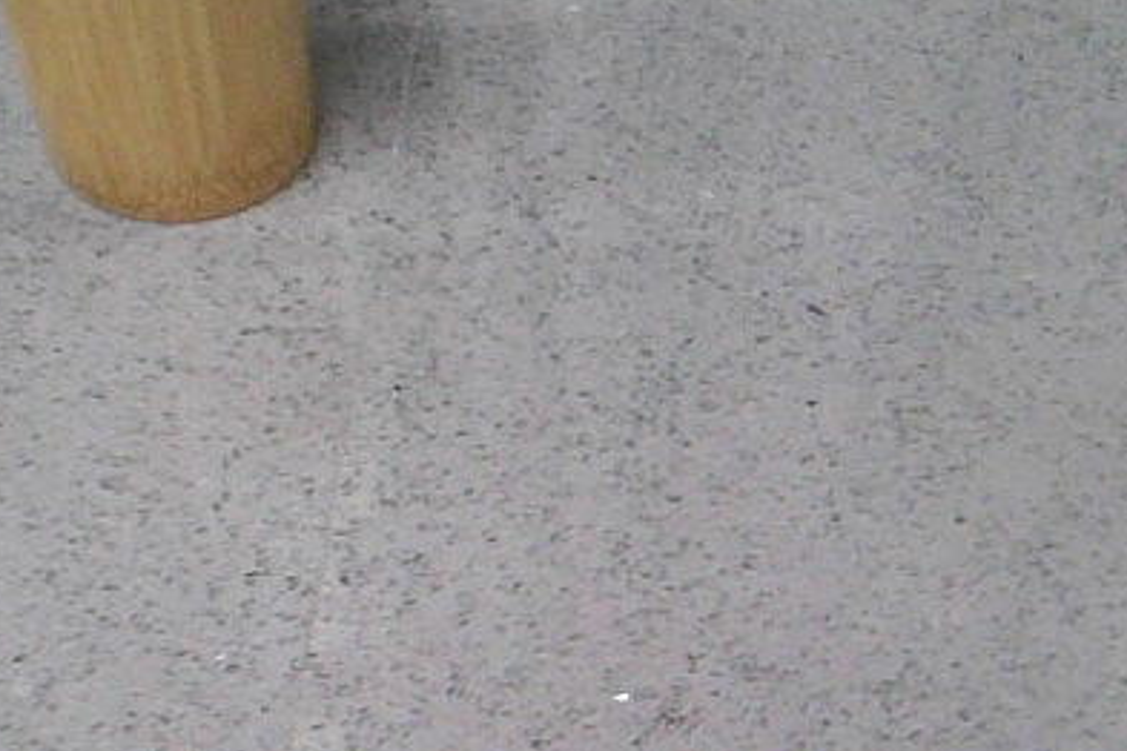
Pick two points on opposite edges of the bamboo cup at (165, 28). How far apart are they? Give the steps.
Real size ≈ 7.6 cm
Opposite edges: (19, 43), (304, 15)
Size in the image = √((304 − 19)² + (43 − 15)²) = 286 px
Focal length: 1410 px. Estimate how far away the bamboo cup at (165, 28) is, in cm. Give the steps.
Depth = focal length × real size / size in the image = 1410 × 7.6 / 286 = 37.5 cm
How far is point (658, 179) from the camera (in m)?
0.418
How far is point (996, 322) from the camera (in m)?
0.387
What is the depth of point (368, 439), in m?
0.357
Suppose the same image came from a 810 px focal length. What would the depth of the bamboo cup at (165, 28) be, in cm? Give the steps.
Depth = focal length × real size / size in the image = 810 × 7.6 / 286 = 21.5 cm
